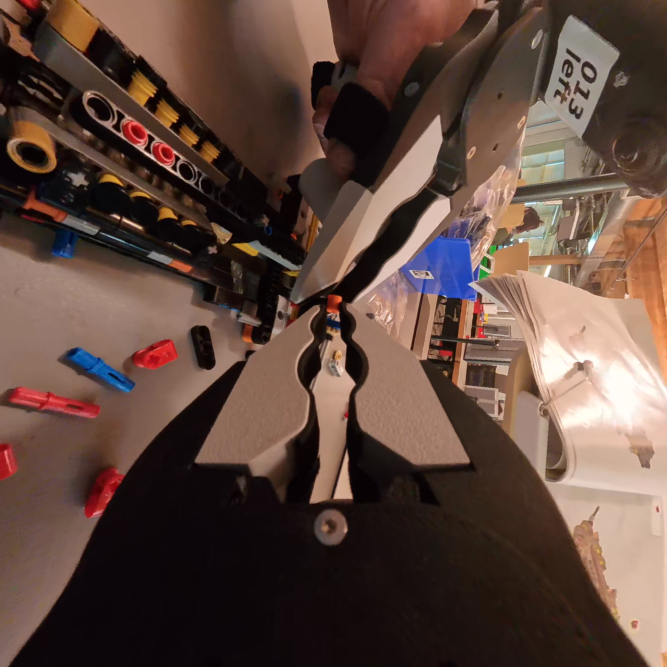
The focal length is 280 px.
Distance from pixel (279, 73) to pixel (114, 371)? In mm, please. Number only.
192
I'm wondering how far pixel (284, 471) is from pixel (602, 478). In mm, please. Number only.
333
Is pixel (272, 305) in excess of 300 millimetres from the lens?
no
